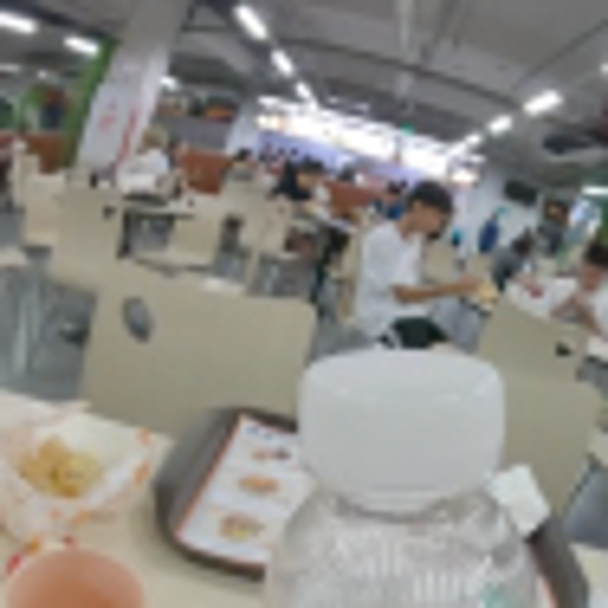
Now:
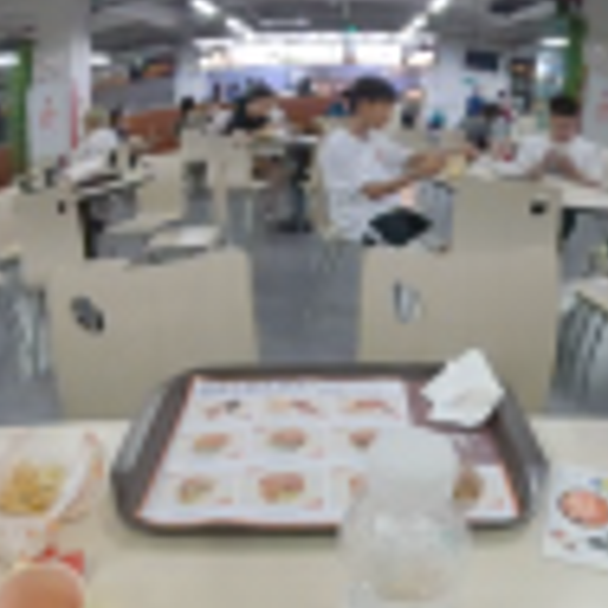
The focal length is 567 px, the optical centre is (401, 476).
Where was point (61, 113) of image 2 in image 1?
[120, 122]
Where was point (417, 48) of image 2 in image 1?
[462, 165]
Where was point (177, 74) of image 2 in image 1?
[234, 124]
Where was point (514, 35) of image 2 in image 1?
[557, 176]
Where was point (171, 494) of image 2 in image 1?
[213, 525]
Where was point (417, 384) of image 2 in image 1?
hidden
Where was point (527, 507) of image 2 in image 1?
out of view
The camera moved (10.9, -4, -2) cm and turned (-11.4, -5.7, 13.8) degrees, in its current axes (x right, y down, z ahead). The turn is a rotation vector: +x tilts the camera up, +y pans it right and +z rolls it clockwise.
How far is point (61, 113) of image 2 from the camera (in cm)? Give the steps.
In image 1: (120, 122)
Lens distortion: too large to triangulate
Depth ≈ 454.8 cm
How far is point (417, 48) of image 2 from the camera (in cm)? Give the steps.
In image 1: (462, 165)
Lens distortion: too large to triangulate
Depth ≈ 590.0 cm
